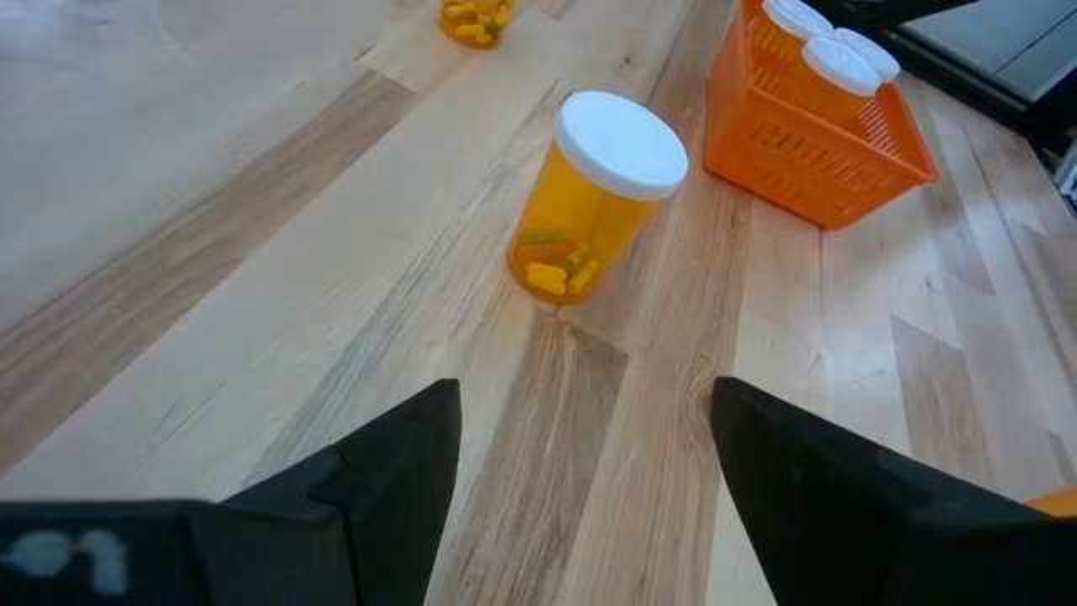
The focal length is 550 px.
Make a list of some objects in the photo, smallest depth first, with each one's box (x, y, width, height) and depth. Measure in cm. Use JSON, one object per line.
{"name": "orange pill bottle", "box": [508, 91, 180, 214], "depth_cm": 16.1}
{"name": "orange plastic basket", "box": [705, 0, 232, 229], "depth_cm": 28.4}
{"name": "orange pill bottle", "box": [777, 37, 105, 88], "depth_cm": 28.7}
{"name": "orange pill bottle", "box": [835, 27, 65, 57], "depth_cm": 31.4}
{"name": "orange pill bottle", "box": [749, 0, 84, 77], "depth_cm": 32.0}

